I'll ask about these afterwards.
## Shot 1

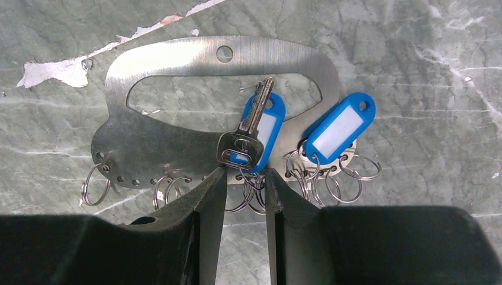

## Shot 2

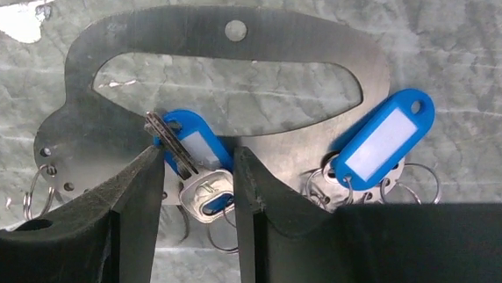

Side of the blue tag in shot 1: right.
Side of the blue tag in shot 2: right.
